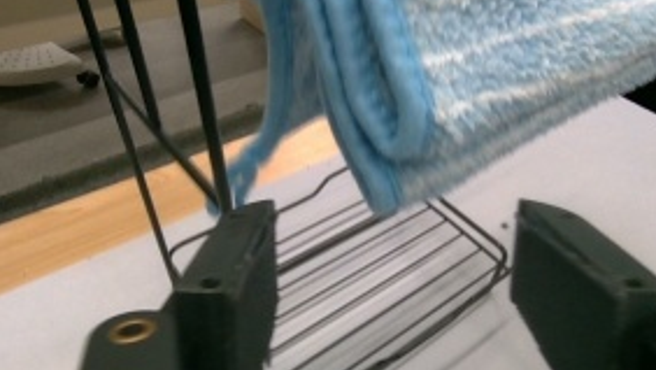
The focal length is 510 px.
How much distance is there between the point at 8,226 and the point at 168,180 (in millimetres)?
137

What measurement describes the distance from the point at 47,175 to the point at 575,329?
5.003 feet

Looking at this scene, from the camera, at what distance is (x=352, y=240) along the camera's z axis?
1.344 ft

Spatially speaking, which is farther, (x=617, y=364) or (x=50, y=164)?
(x=50, y=164)

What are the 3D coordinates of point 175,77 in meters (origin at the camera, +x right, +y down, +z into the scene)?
(-0.526, -0.369, 1.782)

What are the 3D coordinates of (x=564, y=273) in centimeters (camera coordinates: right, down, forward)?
(3.9, 1.5, 8.1)

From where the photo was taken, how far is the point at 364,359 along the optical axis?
0.329 m

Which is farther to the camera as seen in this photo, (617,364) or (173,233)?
(173,233)

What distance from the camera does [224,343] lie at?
7.1 centimetres

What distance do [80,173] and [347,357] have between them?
4.179ft

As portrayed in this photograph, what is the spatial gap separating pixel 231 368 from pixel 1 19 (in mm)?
1400

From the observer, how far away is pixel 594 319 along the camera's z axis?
0.074 meters

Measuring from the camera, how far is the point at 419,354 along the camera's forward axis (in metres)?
0.333

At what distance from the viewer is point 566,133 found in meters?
0.547

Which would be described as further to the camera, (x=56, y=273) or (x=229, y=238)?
(x=56, y=273)

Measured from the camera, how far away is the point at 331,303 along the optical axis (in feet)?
1.189

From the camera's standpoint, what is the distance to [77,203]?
455 mm
